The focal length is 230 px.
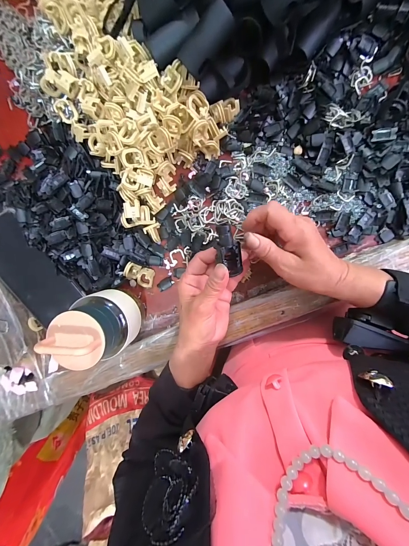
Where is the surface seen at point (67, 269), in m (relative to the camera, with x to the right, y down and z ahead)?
(-0.180, -0.004, 0.309)

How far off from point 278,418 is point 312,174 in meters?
0.274

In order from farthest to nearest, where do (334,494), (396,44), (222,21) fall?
1. (396,44)
2. (222,21)
3. (334,494)

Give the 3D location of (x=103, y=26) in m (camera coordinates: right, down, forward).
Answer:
(-0.118, -0.288, 0.274)

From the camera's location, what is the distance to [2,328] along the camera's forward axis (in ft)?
1.052

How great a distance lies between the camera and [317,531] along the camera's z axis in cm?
14.2

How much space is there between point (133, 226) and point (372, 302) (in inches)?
11.39

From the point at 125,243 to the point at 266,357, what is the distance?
0.782 feet

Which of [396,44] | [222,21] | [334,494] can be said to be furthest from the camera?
[396,44]

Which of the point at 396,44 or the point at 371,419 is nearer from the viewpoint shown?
the point at 371,419

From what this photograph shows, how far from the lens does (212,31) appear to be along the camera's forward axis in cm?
23.6

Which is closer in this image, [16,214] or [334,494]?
[334,494]

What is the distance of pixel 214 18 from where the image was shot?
231mm

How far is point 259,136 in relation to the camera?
0.953 feet

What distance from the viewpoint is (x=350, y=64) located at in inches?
10.91

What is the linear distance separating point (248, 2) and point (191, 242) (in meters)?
0.248

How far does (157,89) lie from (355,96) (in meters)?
0.232

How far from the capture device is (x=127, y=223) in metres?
0.307

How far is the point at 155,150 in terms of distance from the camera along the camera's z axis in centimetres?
28.0

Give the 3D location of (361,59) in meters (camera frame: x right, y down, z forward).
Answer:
(0.185, -0.251, 0.276)

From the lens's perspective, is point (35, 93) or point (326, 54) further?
point (35, 93)

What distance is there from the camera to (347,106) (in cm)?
27.9

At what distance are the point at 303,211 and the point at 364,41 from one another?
197 millimetres
